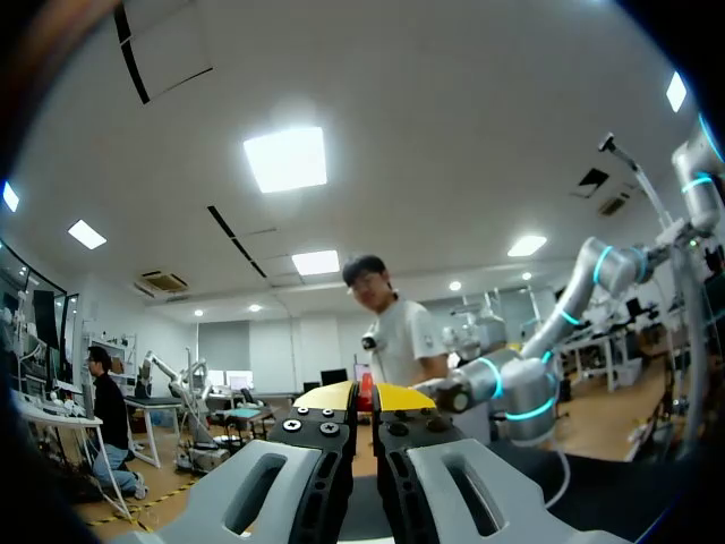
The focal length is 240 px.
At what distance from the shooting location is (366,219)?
2.563 metres

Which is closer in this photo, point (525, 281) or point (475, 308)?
point (475, 308)

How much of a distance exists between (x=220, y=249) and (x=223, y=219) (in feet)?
2.071

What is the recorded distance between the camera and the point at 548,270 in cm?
460.5

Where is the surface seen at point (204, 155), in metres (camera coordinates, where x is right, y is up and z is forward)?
(-1.242, 0.946, 1.328)

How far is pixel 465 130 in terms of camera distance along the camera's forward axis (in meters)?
1.549

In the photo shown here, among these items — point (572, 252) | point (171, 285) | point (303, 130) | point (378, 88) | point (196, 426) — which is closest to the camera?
point (378, 88)

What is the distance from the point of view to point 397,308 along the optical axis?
2.991 ft

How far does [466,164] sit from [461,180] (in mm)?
227

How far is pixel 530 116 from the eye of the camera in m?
1.315

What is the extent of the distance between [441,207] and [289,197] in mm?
1623

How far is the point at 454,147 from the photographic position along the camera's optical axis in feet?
5.656

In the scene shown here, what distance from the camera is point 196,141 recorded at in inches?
46.39

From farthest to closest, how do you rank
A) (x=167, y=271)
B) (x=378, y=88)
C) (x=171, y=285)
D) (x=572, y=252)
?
(x=572, y=252), (x=171, y=285), (x=167, y=271), (x=378, y=88)

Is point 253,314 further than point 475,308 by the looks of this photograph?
Yes

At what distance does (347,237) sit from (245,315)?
3251mm

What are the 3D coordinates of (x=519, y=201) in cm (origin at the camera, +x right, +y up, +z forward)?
(192.1, 100.5, 249.5)

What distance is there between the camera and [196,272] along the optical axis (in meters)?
2.869

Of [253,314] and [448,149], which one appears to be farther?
[253,314]

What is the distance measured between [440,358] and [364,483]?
1.537 feet

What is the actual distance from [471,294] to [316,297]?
3.556 m

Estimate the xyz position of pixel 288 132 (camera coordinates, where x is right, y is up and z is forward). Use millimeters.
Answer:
(-541, 1006, 1341)

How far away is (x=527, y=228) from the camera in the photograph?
3.183m
